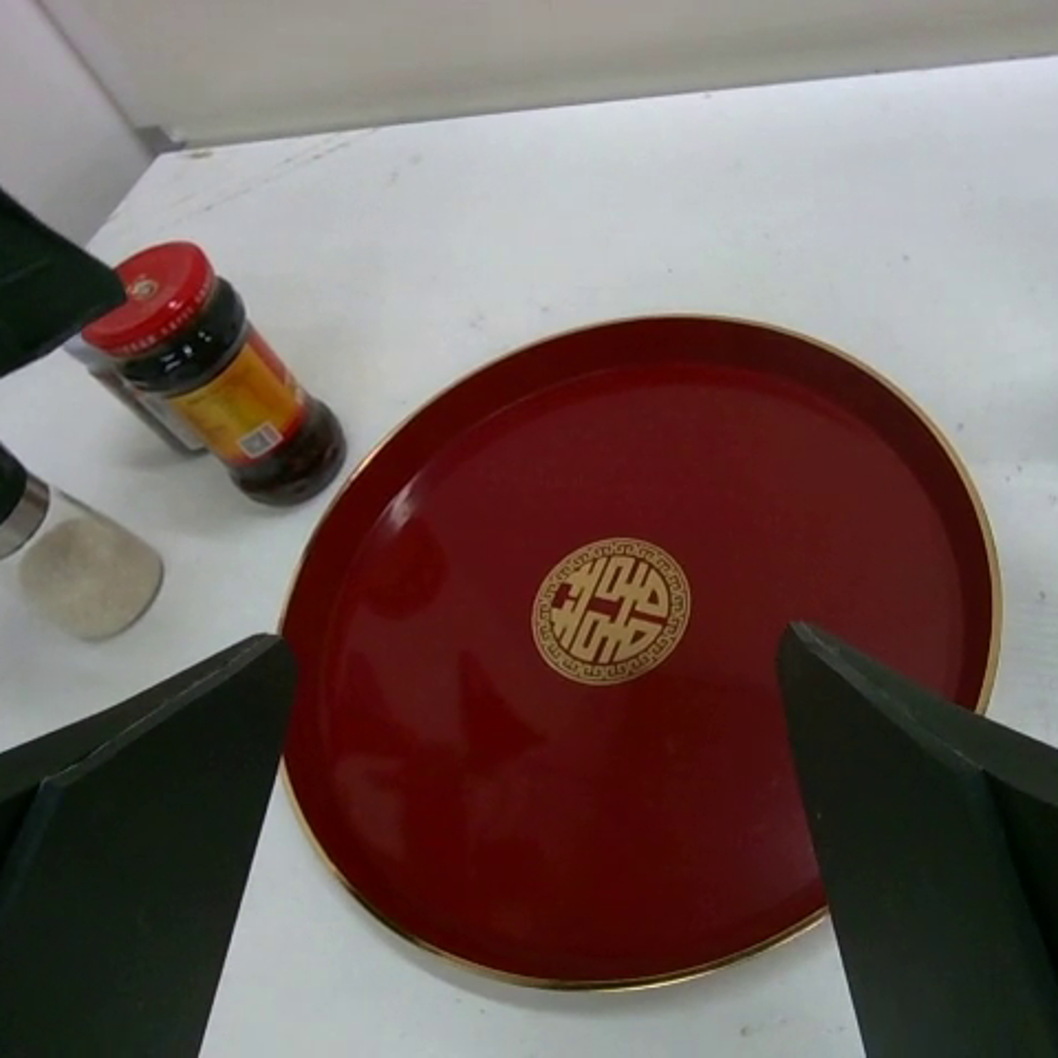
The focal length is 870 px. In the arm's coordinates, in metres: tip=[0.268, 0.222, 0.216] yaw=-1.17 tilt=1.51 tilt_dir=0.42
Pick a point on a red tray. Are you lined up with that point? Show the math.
Red tray: pixel (549, 589)
Spot straight below the gripper: (726, 907)
Gap right in the picture ≈ -0.062 m
Gap up in the picture ≈ 0.139 m
Picture right, in the arm's axes = (cos(yaw), sin(yaw)) = (cos(-1.17), sin(-1.17)) = (0.390, -0.921)
Picture up, in the arm's axes = (-sin(yaw), cos(yaw)) = (0.921, 0.390)
Move = gap right × picture right + gap up × picture up = -0.062 × (0.390, -0.921) + 0.139 × (0.921, 0.390) = (0.104, 0.111) m
Goal = tip + move = (0.268, 0.222) + (0.104, 0.111) = (0.372, 0.333) m
Distance to move = √(0.104² + 0.111²) = 0.152 m
Lined up (within 0.02 m)? 0.152 ≥ 0.02, so no
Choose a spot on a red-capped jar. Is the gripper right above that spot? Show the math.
Red-capped jar: pixel (184, 340)
Spot straight below the gripper: (726, 907)
Gap right in the picture ≈ -0.189 m
Gap up in the picture ≈ 0.222 m
Picture right, in the arm's axes = (cos(yaw), sin(yaw)) = (cos(-1.17), sin(-1.17)) = (0.390, -0.921)
Picture up, in the arm's axes = (-sin(yaw), cos(yaw)) = (0.921, 0.390)
Move = gap right × picture right + gap up × picture up = -0.189 × (0.390, -0.921) + 0.222 × (0.921, 0.390) = (0.131, 0.261) m
Goal = tip + move = (0.268, 0.222) + (0.131, 0.261) = (0.399, 0.483) m
Distance to move = √(0.131² + 0.261²) = 0.292 m
Lined up (within 0.02 m)? 0.292 ≥ 0.02, so no
